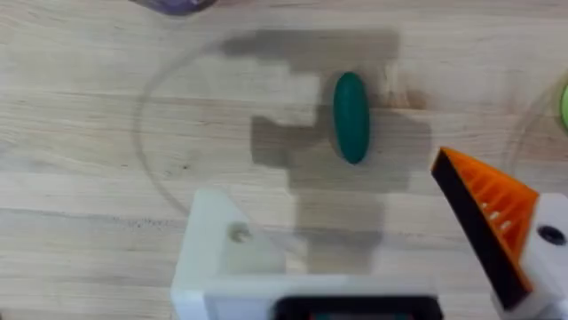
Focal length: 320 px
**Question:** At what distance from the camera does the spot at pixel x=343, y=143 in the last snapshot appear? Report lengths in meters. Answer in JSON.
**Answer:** {"answer_m": 0.313}

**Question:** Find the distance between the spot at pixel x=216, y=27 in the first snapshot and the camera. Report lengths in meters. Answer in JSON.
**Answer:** {"answer_m": 0.338}

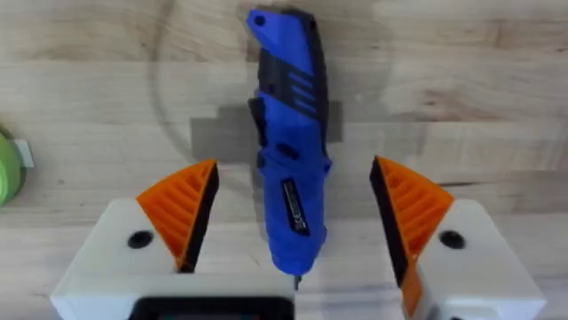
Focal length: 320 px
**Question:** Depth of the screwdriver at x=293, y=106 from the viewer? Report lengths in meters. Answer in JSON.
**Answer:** {"answer_m": 0.212}

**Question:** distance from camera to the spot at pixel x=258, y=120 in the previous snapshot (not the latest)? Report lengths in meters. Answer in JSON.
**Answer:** {"answer_m": 0.346}

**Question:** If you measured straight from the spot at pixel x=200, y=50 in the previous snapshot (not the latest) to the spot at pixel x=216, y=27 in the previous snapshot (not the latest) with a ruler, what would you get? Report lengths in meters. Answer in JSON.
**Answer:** {"answer_m": 0.029}

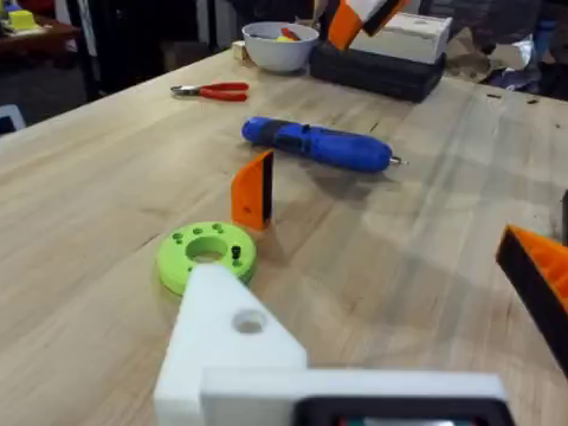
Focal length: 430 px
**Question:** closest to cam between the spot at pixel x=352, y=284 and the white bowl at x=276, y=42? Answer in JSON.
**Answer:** {"answer": "spot at pixel x=352, y=284"}

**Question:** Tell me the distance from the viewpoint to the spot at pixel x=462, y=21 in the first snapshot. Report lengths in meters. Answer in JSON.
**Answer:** {"answer_m": 0.325}

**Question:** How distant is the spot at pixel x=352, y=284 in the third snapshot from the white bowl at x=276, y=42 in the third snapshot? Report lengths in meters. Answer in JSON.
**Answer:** {"answer_m": 0.556}

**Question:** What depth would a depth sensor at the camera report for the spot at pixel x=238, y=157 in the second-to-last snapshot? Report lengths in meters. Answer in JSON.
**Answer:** {"answer_m": 0.263}

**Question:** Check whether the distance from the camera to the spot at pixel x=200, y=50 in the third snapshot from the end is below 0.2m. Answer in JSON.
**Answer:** {"answer": false}

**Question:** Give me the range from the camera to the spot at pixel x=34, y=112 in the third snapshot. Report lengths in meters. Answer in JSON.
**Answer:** {"answer_m": 2.705}

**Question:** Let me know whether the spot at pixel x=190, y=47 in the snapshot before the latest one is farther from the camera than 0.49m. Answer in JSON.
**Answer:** {"answer": false}

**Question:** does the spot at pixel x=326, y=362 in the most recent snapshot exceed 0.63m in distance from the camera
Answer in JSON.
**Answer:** {"answer": false}

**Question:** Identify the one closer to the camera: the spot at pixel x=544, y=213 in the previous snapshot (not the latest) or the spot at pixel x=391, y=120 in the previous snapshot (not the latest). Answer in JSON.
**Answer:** {"answer": "spot at pixel x=391, y=120 in the previous snapshot (not the latest)"}

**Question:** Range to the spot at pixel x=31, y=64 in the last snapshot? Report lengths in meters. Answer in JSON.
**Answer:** {"answer_m": 3.428}

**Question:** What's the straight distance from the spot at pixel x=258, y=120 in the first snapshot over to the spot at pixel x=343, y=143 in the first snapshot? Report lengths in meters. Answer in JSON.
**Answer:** {"answer_m": 0.096}

